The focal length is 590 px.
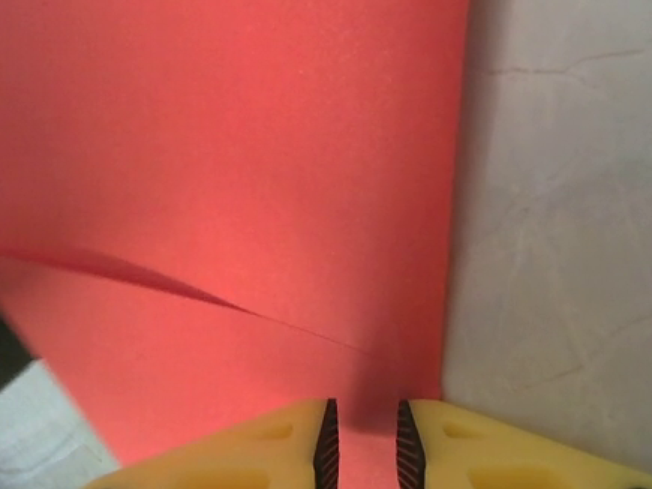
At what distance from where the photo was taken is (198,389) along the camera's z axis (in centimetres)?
12.2

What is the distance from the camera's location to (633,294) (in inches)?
2.55

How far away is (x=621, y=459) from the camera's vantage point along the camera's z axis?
73mm

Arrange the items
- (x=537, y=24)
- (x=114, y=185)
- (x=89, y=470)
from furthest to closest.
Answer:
(x=89, y=470), (x=114, y=185), (x=537, y=24)

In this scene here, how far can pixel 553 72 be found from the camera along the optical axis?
0.203 ft

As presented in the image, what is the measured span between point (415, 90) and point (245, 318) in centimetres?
5.4

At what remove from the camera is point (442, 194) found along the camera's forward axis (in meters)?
0.076

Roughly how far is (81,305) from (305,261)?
0.206 feet

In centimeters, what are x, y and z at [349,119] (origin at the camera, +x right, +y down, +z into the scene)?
(0.3, -1.7, 7.9)

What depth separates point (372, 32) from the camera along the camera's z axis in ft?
0.237

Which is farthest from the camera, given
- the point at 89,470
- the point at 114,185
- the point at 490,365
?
the point at 89,470

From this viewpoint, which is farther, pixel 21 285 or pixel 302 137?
pixel 21 285

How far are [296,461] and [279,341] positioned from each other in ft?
0.110

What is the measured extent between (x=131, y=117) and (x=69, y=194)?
0.095 ft

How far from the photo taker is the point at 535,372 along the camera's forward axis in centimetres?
7.7

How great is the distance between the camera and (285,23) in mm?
79

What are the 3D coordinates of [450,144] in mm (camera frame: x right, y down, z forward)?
(16, -13, 73)

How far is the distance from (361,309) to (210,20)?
4.9 cm

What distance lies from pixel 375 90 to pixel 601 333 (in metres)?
0.041

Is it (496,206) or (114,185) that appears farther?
(114,185)

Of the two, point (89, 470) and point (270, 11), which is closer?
point (270, 11)

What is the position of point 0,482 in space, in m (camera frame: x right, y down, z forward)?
(-0.173, 0.127, 0.331)

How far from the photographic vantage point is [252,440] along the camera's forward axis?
0.078 m
